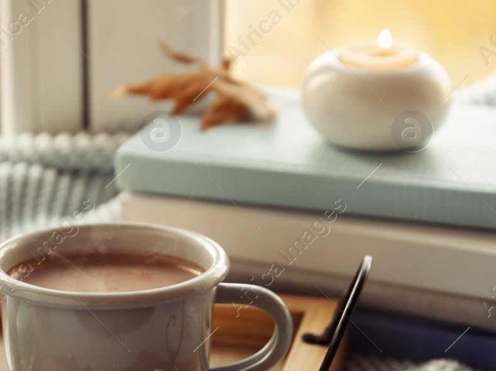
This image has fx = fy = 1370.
### From the camera, how far is the hot chocolate in mug?
a: 35.2 in
b: 20.5 in
c: 11.9 in
d: 6.9 in
b

### Is the separation between the white ceramic candle holder and the camera under 40 in?
a: No
b: Yes
b

### Let me know the depth of the teal book at pixel (369, 184).
a: 11.7 in
b: 5.4 in
c: 2.5 in
d: 25.1 in
d

### Does the gap between the lens and the navy blue book at pixel (447, 338) exceed 40 in?
a: Yes
b: No
b

### Depth to the metal latch on tray, please.
a: 171.2 in
b: 43.7 in
c: 22.0 in
d: 86.5 in
c

### Camera distance of the white book at pixel (393, 248)?
a: 24.9 in
b: 15.4 in
a

### Please tell me the depth of the spot at (24, 248) as seen from the camera.
a: 15.3 in
b: 22.0 in
c: 31.5 in
d: 10.7 in
b

### the camera and the spot at (209, 157) less than 40 in apart?
a: No
b: Yes
b

